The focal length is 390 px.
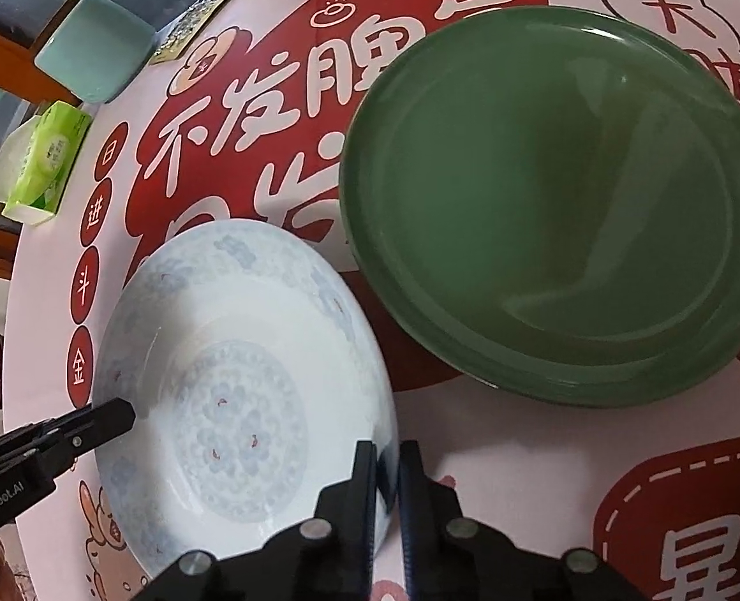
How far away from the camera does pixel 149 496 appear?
16.4 cm

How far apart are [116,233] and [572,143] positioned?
0.973 feet

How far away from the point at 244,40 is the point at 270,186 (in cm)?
16.5

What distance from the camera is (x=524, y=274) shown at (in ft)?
0.430

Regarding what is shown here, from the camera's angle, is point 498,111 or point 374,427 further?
point 498,111

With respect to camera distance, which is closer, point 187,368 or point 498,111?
point 498,111

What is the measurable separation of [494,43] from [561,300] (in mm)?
119

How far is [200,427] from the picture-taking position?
0.167 metres

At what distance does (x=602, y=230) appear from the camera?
12.3cm

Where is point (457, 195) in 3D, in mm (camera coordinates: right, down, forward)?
(33, -41, 145)

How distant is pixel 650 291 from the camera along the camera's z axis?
0.110m

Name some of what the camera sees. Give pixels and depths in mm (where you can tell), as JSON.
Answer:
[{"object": "green plate", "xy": [562, 210], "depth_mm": 130}, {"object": "mint dish", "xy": [93, 48]}]

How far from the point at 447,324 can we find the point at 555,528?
0.275 feet

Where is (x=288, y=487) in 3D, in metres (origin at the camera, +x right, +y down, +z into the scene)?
(-0.034, 0.075, 0.144)

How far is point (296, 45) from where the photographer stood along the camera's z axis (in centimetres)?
21.7

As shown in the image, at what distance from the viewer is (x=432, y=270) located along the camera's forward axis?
14.0cm

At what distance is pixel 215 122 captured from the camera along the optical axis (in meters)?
0.227
